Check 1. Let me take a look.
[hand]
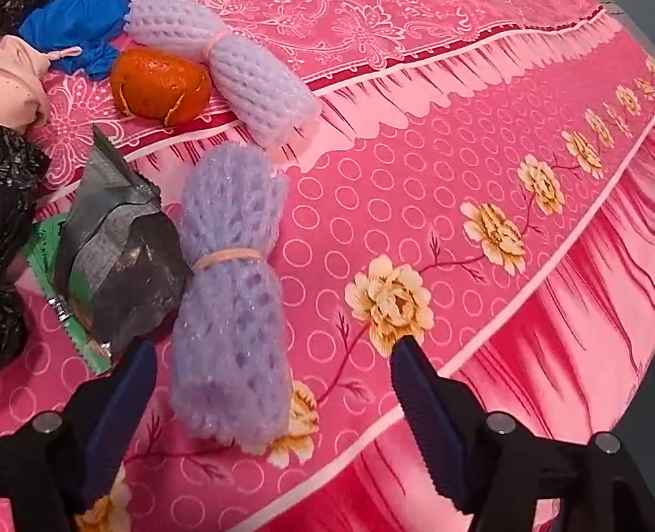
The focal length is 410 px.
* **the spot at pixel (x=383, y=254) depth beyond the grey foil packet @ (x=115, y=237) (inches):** 3.5
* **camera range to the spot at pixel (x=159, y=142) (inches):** 7.8
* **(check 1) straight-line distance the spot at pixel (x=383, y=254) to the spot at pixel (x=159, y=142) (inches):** 5.3
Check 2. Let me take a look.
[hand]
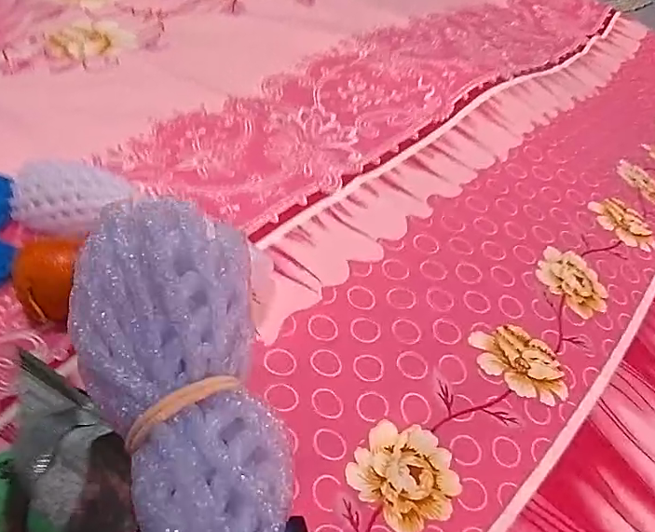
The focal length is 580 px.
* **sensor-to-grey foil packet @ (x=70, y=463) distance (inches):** 6.2
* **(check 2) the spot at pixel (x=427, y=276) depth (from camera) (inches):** 12.1
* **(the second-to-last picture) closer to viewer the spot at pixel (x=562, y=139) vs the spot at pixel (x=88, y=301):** spot at pixel (x=88, y=301)
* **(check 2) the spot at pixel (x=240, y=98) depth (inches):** 16.2
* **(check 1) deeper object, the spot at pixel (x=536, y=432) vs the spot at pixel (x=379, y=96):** spot at pixel (x=379, y=96)
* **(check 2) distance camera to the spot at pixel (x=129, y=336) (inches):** 4.8
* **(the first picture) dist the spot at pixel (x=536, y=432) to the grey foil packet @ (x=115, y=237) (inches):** 9.3
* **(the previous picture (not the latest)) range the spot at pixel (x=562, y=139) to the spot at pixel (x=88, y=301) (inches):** 15.0
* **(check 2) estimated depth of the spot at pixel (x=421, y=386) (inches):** 10.1
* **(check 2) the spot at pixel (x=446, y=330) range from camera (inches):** 11.1
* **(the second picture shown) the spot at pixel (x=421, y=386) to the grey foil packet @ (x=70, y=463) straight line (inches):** 6.3
